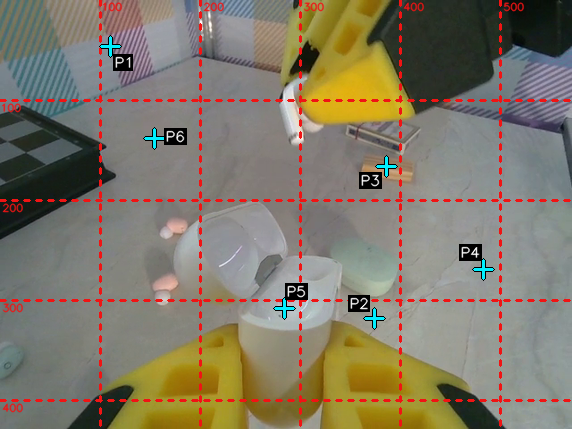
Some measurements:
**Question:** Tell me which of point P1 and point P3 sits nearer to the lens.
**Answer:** point P3

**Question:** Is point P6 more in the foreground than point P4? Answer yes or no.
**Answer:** No.

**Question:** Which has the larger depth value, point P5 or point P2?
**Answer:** point P2

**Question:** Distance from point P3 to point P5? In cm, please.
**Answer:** 38

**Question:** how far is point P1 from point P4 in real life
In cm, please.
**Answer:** 67

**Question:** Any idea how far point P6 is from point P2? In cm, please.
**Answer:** 38

